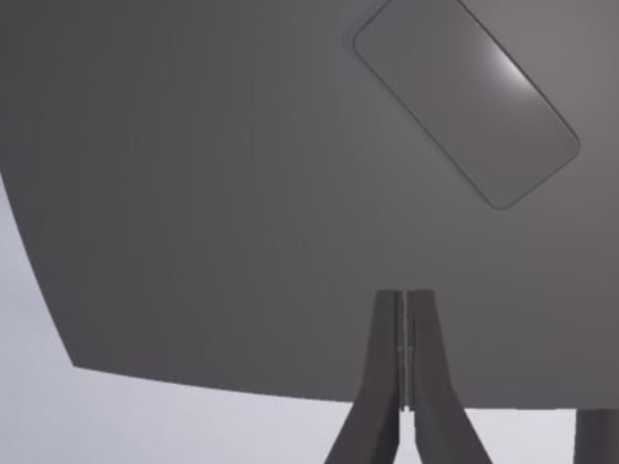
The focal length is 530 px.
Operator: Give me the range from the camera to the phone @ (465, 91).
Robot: approximately 32.8 centimetres
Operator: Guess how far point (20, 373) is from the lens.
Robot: approximately 241.5 centimetres
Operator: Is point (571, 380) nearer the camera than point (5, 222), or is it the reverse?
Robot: point (571, 380)
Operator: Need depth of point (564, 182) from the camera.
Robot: approximately 32.6 centimetres
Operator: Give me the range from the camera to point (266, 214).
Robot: approximately 44.7 centimetres
